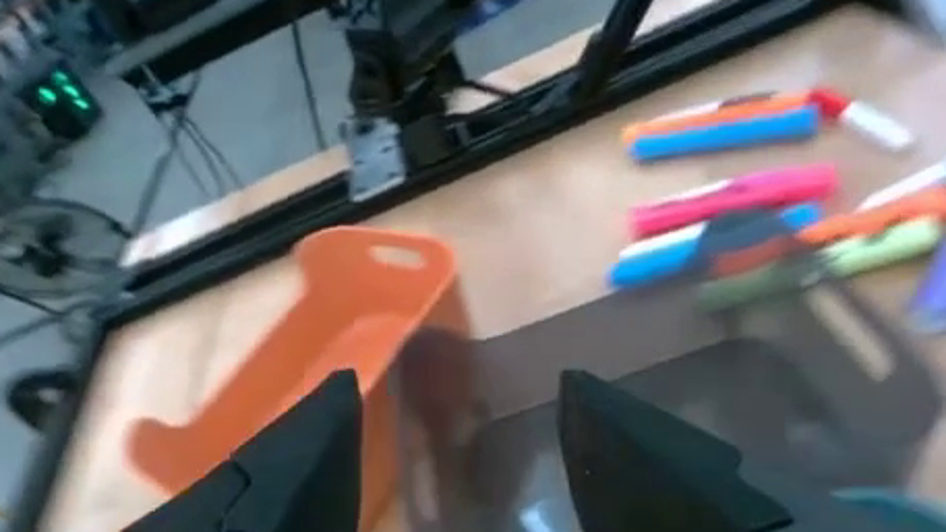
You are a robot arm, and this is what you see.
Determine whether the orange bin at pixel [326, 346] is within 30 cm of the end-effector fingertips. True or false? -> false
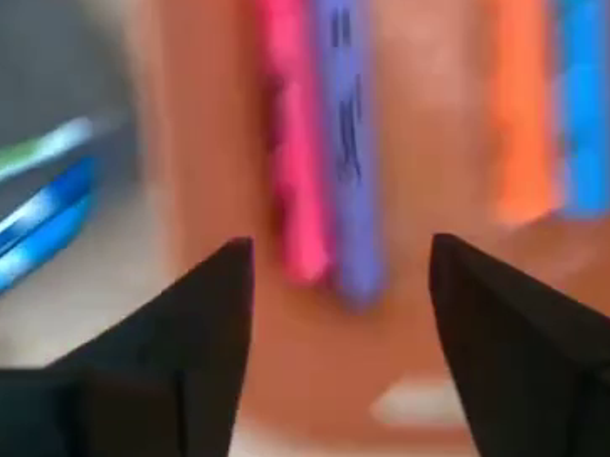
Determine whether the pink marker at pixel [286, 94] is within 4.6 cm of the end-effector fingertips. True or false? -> false
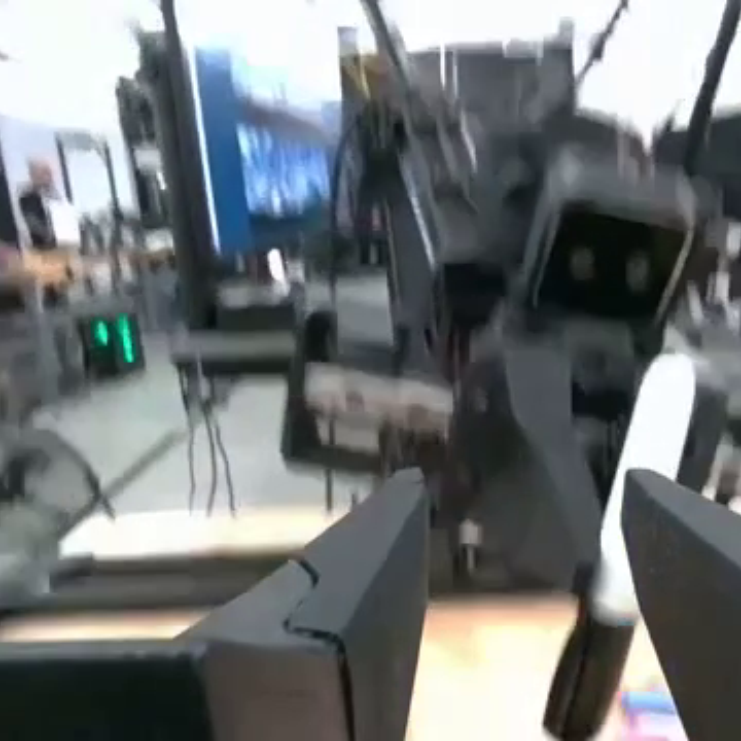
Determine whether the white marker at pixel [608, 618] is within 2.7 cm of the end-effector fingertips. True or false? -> false
